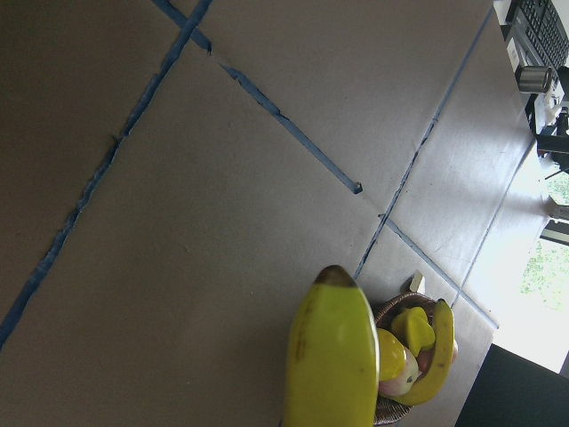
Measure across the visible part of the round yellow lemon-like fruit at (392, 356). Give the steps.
Real size ≈ 6.1 cm
Edges: (391, 333), (393, 378)
Size in pixels = √((393 - 391)² + (378 - 333)²) = 45 px
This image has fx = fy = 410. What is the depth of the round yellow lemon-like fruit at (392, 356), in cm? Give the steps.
Depth = focal length × real size / size in pixels = 410 × 6.1 / 45 = 55.6 cm
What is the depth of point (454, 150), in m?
0.707
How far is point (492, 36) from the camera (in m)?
0.692
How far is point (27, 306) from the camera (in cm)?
30.9
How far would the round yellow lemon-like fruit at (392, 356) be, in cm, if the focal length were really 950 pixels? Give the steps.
Depth = focal length × real size / size in pixels = 950 × 6.1 / 45 = 128.8 cm
